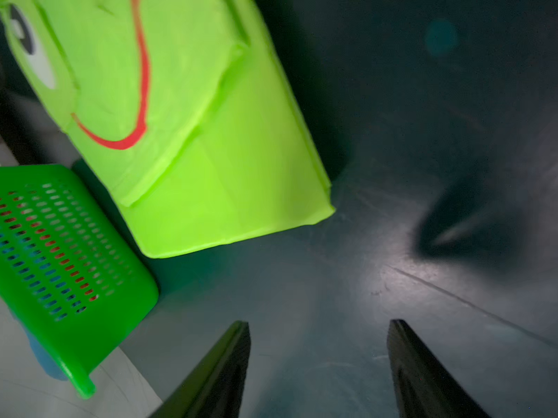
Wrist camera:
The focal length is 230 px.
### how much distance between gripper fingers and the folded raincoat seen at 187,126
The folded raincoat seen at 187,126 lies roughly 11.4 centimeters from the fingertips.

### how much distance between gripper fingers and the bright green basket seen at 42,253
The bright green basket seen at 42,253 lies roughly 28.7 centimeters from the fingertips.

